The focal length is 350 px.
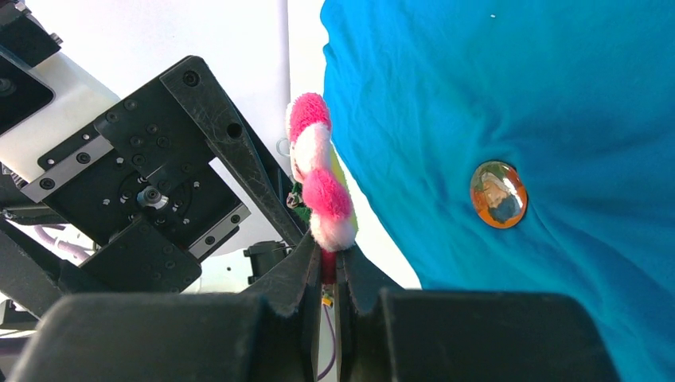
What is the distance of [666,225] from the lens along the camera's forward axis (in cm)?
13.7

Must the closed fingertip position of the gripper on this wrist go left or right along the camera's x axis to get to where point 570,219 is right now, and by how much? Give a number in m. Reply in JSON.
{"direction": "right", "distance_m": 0.124}

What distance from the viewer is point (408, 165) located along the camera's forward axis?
32.4 cm

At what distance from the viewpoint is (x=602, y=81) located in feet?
0.505

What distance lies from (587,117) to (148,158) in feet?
0.720

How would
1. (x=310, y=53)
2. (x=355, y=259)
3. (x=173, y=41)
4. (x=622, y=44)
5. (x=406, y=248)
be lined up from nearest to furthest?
(x=355, y=259) < (x=622, y=44) < (x=406, y=248) < (x=310, y=53) < (x=173, y=41)

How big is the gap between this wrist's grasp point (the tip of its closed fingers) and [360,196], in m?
0.303

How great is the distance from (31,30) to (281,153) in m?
0.689

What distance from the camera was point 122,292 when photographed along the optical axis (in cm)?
18.9

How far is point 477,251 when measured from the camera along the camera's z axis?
9.70 inches

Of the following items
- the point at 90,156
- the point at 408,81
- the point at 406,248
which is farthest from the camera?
the point at 406,248

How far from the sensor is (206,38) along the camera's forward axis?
0.678 m

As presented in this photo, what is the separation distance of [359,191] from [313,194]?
1.149 feet

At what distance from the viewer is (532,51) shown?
0.607 feet

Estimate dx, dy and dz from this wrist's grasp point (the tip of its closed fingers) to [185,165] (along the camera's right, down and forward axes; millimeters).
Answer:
(-79, -32, 39)

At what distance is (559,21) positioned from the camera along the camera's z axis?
169 mm

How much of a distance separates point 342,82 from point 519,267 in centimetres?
32.2

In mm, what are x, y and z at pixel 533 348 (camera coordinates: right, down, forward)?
(18, 14, 30)

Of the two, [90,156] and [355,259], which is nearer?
[355,259]

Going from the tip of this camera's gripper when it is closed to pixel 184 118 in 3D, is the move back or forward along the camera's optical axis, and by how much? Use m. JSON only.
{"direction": "forward", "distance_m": 0.033}

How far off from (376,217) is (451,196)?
0.156m

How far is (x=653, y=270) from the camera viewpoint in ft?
0.467

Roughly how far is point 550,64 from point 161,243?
9.09 inches

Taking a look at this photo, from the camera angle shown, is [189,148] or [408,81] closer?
[189,148]

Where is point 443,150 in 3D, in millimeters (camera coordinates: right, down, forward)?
(85, -31, 269)

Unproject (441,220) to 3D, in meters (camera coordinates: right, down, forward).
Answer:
(0.087, 0.025, 0.283)
